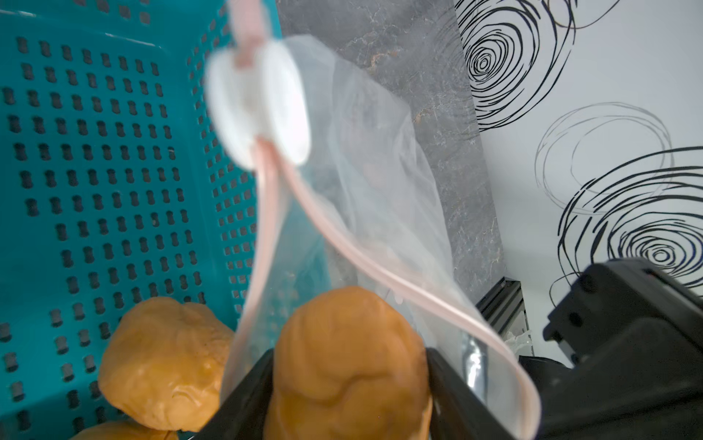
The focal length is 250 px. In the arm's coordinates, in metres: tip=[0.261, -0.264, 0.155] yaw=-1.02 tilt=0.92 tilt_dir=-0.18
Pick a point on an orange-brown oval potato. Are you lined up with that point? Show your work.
Orange-brown oval potato: pixel (350, 361)
Where the gripper would land if it went straight down: (349, 361)
Gap right in the picture ≈ -0.015 m
Gap up in the picture ≈ 0.008 m
Picture right, in the arm's axes = (cos(yaw), sin(yaw)) = (cos(-1.02), sin(-1.02)) = (0.523, -0.852)
Picture up, in the arm's axes = (-sin(yaw), cos(yaw)) = (0.852, 0.523)
Move = gap right × picture right + gap up × picture up = -0.015 × (0.523, -0.852) + 0.008 × (0.852, 0.523) = (-0.001, 0.017) m
Goal = tip + move = (0.261, -0.264) + (-0.001, 0.017) = (0.260, -0.247) m
Distance to move = √((-0.001)² + 0.017²) = 0.017 m
Lined up (within 0.02 m)? 0.017 < 0.02, so yes
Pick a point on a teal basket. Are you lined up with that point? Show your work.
Teal basket: pixel (128, 219)
Where the gripper would land if it went straight down: (349, 361)
Gap right in the picture ≈ -0.072 m
Gap up in the picture ≈ 0.064 m
Picture right, in the arm's axes = (cos(yaw), sin(yaw)) = (cos(-1.02), sin(-1.02)) = (0.523, -0.852)
Picture up, in the arm's axes = (-sin(yaw), cos(yaw)) = (0.852, 0.523)
Move = gap right × picture right + gap up × picture up = -0.072 × (0.523, -0.852) + 0.064 × (0.852, 0.523) = (0.017, 0.095) m
Goal = tip + move = (0.261, -0.264) + (0.017, 0.095) = (0.278, -0.169) m
Distance to move = √(0.017² + 0.095²) = 0.097 m
Lined up (within 0.02 m)? 0.097 ≥ 0.02, so no
